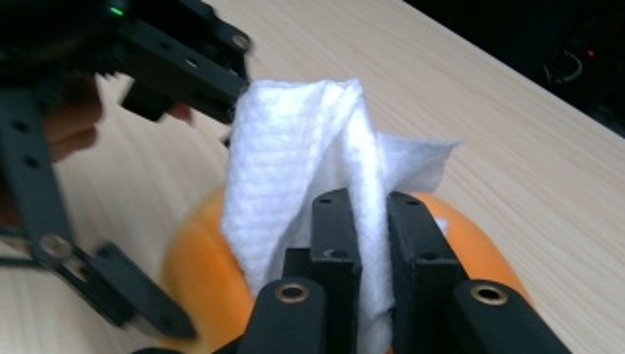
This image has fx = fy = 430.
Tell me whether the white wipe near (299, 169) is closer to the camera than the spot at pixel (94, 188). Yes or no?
Yes.
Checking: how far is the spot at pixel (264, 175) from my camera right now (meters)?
0.103 m.
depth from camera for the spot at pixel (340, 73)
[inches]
17.2 in.
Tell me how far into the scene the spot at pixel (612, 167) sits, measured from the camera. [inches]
15.9 in.
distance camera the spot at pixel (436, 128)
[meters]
0.393 m.
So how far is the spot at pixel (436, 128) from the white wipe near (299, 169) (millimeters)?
317 mm.
